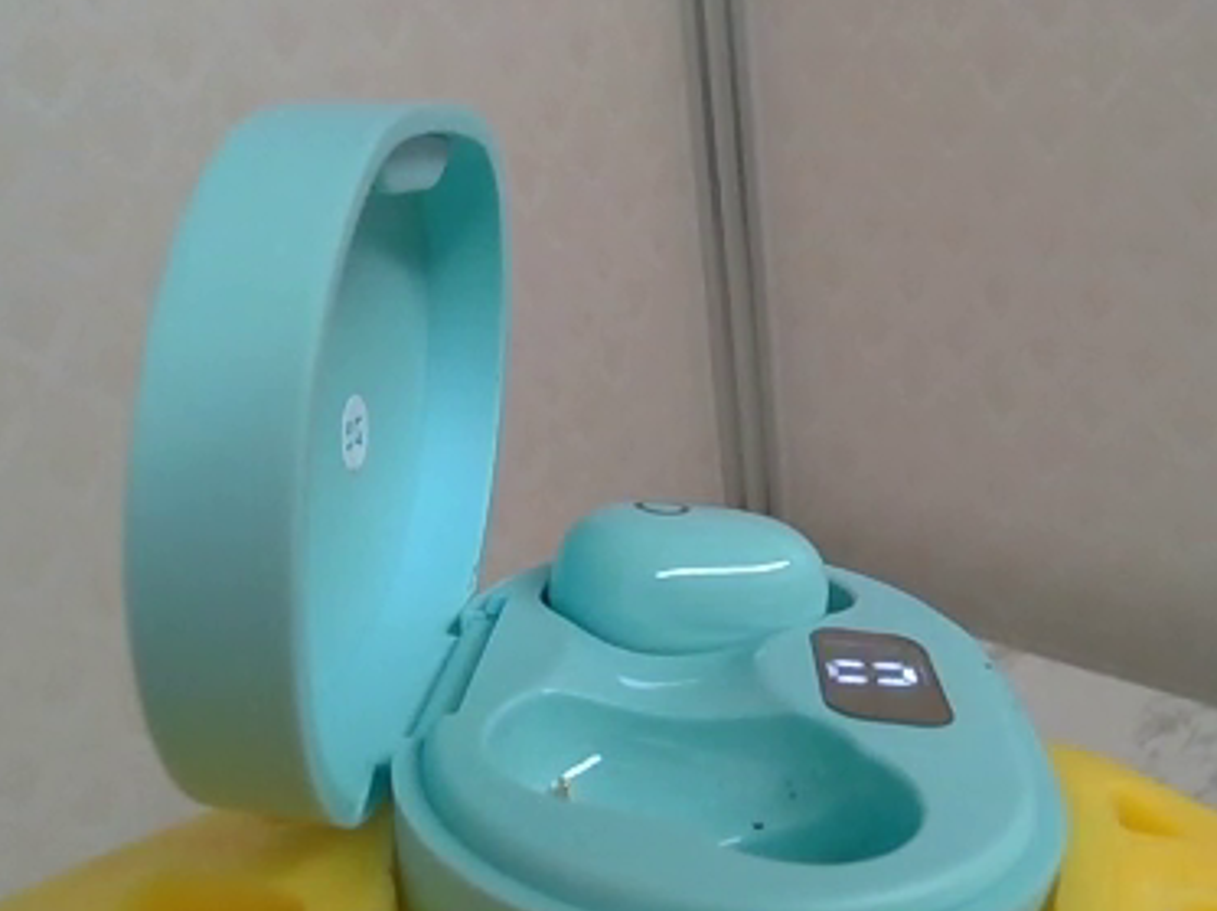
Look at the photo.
1. Length of the seated earbud (longest side)? Measure in inches. Number only.
0.8
2. how far is the seated earbud at (686, 576) from the open teal charging case at (722, 873) in real life
Measure in inches. Number only.
1.3
